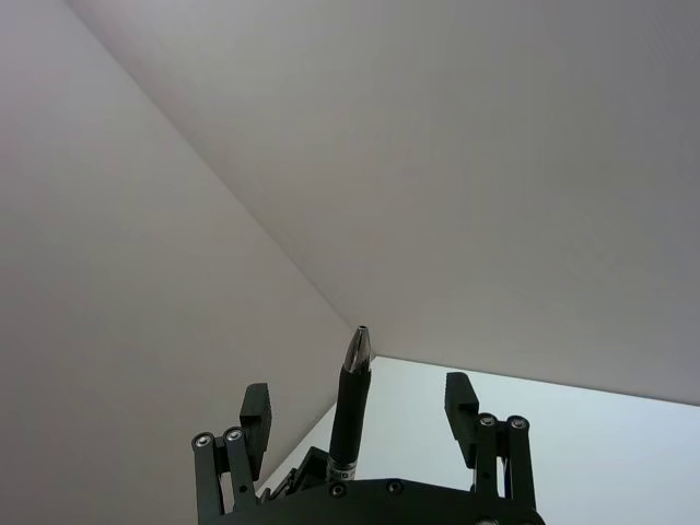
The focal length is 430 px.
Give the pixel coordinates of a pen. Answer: <347, 420>
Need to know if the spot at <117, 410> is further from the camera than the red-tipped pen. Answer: I don't see the red-tipped pen anywhere in the frame.
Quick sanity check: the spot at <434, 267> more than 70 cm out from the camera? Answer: no
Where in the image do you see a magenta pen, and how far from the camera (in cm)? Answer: I can't tell, because I don't see any magenta pen.
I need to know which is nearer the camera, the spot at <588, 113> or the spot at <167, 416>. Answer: It's the spot at <588, 113>.
